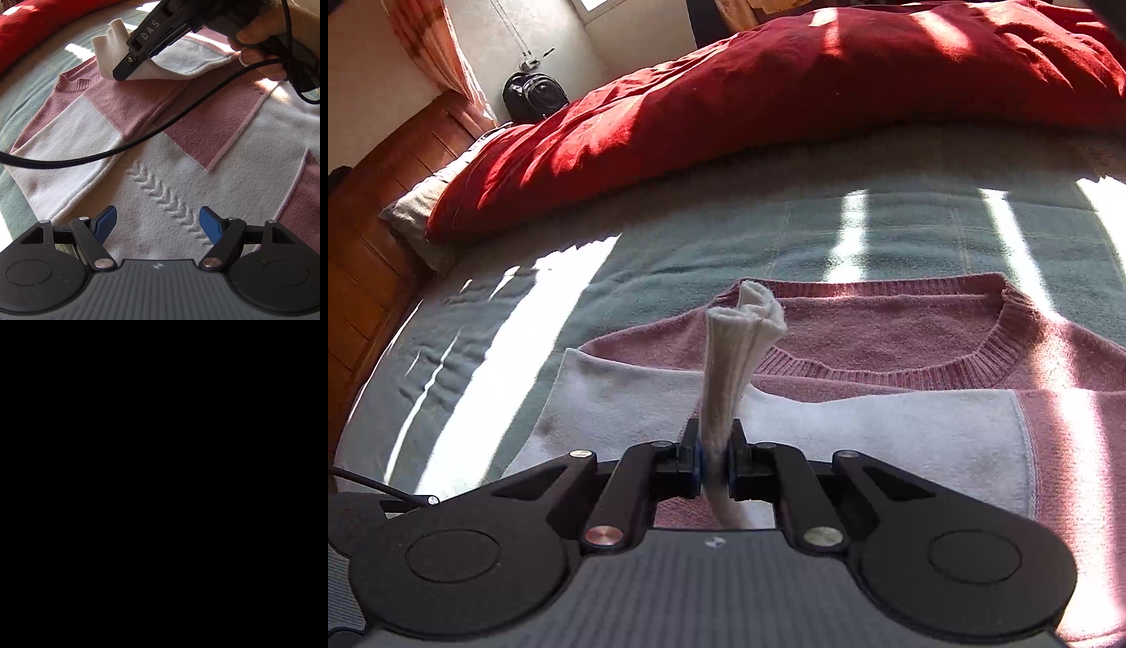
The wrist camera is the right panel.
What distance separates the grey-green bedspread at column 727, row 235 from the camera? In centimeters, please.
36.1 centimeters
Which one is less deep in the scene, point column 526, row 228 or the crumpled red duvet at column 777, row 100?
The crumpled red duvet at column 777, row 100
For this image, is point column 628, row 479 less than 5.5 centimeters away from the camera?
No
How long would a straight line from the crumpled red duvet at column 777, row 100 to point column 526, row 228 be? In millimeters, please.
573 millimeters
